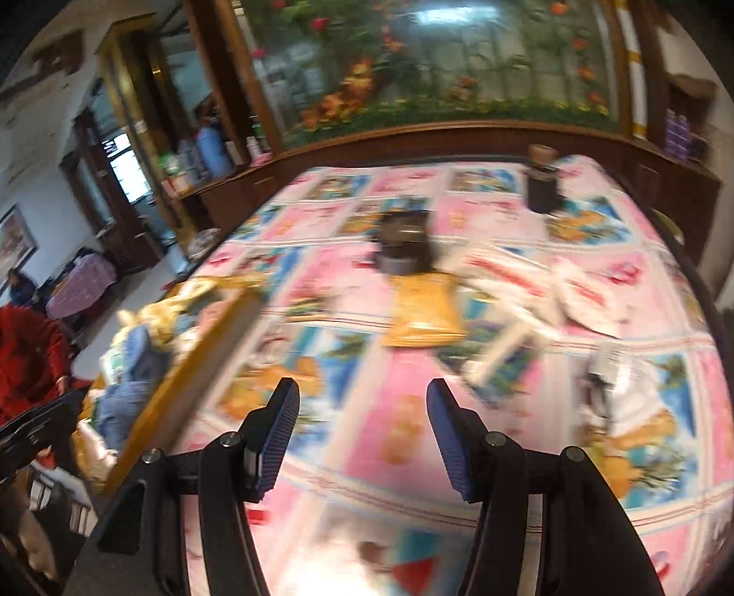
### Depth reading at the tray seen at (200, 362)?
Approximately 23.8 cm.

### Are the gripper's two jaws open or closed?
They are open.

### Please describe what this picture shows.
A black two-jawed gripper is held over a table with a colourful patterned cover, on which lie several packets, dark objects and a yellow-edged container filled with cloth-like items, in a room with a large decorative floral panel at the back.

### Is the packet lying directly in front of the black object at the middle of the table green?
No, it is yellow-orange.

